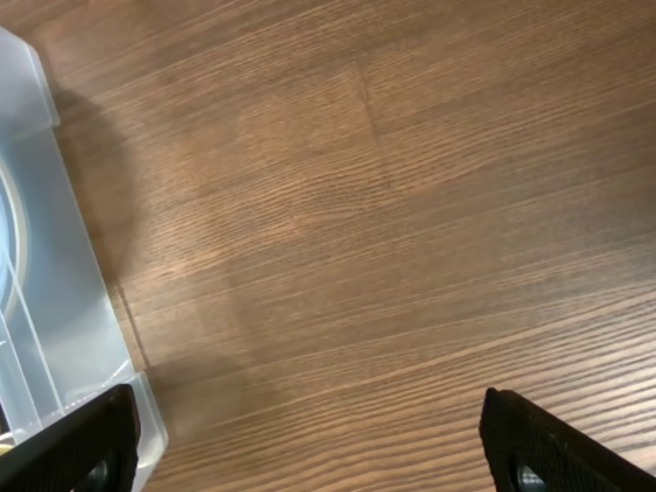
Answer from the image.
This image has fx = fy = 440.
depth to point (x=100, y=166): 33.7 centimeters
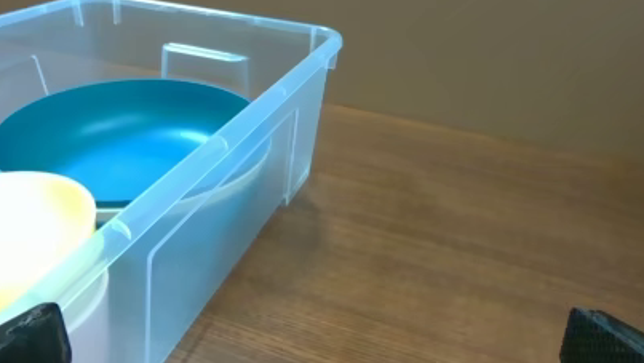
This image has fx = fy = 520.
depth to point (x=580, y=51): 52.9 centimeters
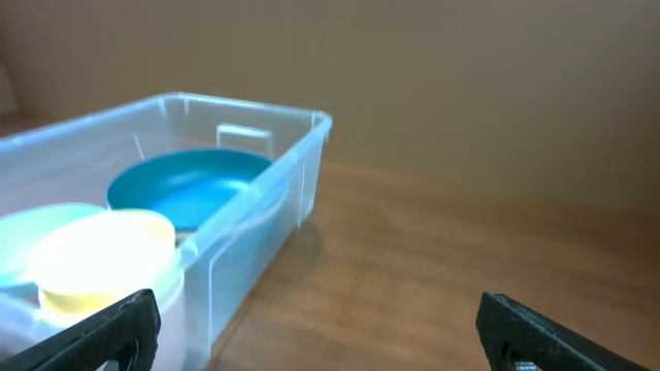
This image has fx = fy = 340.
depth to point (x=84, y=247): 20.1 centimeters
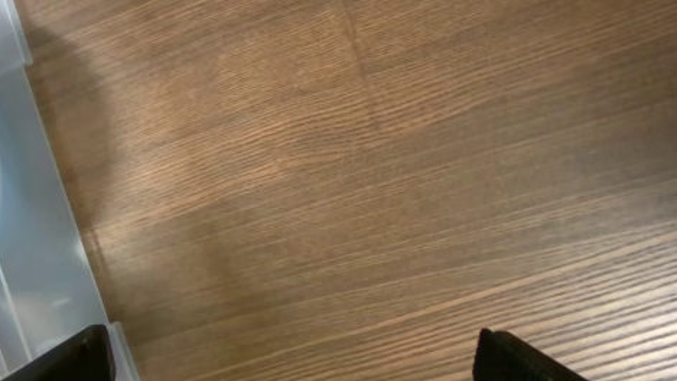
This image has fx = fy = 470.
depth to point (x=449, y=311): 33.0 centimeters
